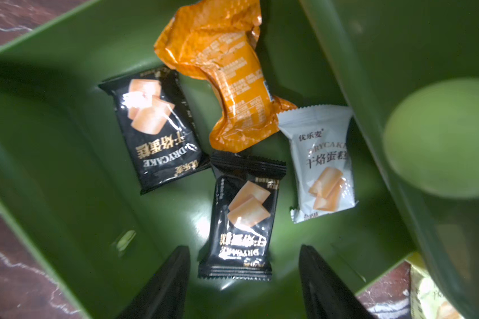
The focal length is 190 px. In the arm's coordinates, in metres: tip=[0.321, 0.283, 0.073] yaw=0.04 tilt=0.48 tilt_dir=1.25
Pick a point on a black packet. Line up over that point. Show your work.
Black packet: pixel (238, 257)
Spot straight below the gripper: (235, 224)
Offset right in the picture ~ 0.002 m
Offset up in the picture ~ -0.023 m
Picture right, in the arm's axes = (cos(yaw), sin(yaw)) = (cos(0.04), sin(0.04)) = (0.999, 0.040)
Picture up, in the arm's axes = (-sin(yaw), cos(yaw)) = (-0.040, 0.999)
Move = offset right * picture right + offset up * picture up = 0.002 * (0.999, 0.040) + (-0.023) * (-0.040, 0.999) = (0.003, -0.023) m
Target = tip + move = (0.321, 0.283) + (0.003, -0.023) = (0.324, 0.260) m
Distance to move = sqrt(0.003**2 + (-0.023)**2) = 0.023 m
Lined up to begin with (within 0.02 m)? 0.023 >= 0.02, so no
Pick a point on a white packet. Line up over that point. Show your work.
White packet: pixel (315, 126)
Spot straight below the gripper: (235, 224)
Offset right in the picture ~ 0.051 m
Offset up in the picture ~ 0.063 m
Picture right, in the arm's axes = (cos(yaw), sin(yaw)) = (cos(0.04), sin(0.04)) = (0.999, 0.040)
Picture up, in the arm's axes = (-sin(yaw), cos(yaw)) = (-0.040, 0.999)
Move = offset right * picture right + offset up * picture up = 0.051 * (0.999, 0.040) + 0.063 * (-0.040, 0.999) = (0.048, 0.065) m
Target = tip + move = (0.321, 0.283) + (0.048, 0.065) = (0.369, 0.348) m
Distance to move = sqrt(0.048**2 + 0.065**2) = 0.081 m
Lined up to begin with (within 0.02 m)? 0.081 >= 0.02, so no
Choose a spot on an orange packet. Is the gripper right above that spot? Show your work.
Orange packet: pixel (206, 43)
Spot straight below the gripper: (235, 224)
Offset right in the picture ~ -0.020 m
Offset up in the picture ~ 0.107 m
Picture right, in the arm's axes = (cos(yaw), sin(yaw)) = (cos(0.04), sin(0.04)) = (0.999, 0.040)
Picture up, in the arm's axes = (-sin(yaw), cos(yaw)) = (-0.040, 0.999)
Move = offset right * picture right + offset up * picture up = -0.020 * (0.999, 0.040) + 0.107 * (-0.040, 0.999) = (-0.024, 0.106) m
Target = tip + move = (0.321, 0.283) + (-0.024, 0.106) = (0.297, 0.389) m
Distance to move = sqrt((-0.024)**2 + 0.106**2) = 0.109 m
Lined up (within 0.02 m)? 0.109 >= 0.02, so no
